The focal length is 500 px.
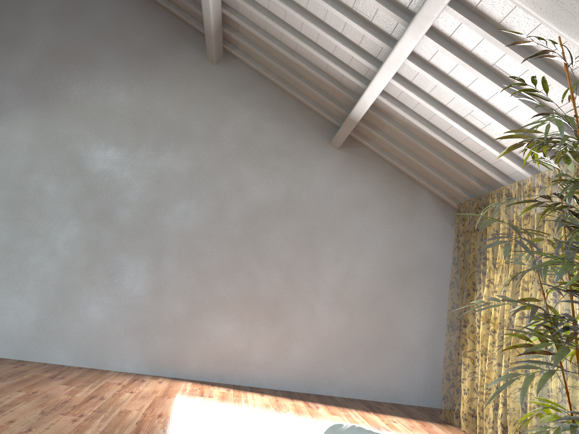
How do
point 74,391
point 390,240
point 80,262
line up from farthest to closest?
1. point 390,240
2. point 80,262
3. point 74,391

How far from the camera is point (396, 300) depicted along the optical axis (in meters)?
6.57

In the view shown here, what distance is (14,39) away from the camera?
6.50 metres

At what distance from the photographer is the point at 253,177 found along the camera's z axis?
6.59 metres

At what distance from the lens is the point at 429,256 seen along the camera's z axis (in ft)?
22.0

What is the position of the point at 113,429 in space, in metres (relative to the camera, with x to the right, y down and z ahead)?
(-1.33, 1.60, 3.79)

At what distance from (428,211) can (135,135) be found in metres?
4.01

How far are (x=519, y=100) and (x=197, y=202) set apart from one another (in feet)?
13.0

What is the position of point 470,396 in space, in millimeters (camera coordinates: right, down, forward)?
(8098, 8073, 22478)

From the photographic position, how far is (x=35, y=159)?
6.31 metres

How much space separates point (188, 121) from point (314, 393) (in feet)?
12.6

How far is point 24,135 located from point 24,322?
7.61 ft

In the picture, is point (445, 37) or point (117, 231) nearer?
point (445, 37)

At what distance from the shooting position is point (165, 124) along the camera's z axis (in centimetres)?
656

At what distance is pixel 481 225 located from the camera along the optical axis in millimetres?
1967

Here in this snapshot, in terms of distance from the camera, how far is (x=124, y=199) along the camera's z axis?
6364 millimetres

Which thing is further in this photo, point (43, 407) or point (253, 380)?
point (253, 380)

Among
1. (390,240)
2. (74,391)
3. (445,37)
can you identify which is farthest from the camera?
(390,240)

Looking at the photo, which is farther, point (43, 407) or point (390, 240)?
point (390, 240)

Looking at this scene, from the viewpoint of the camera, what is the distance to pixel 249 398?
5508 millimetres

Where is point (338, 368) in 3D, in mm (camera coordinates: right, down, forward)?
(621, 1920, 6364)

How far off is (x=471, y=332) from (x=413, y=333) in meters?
18.2

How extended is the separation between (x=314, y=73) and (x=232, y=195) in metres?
1.88
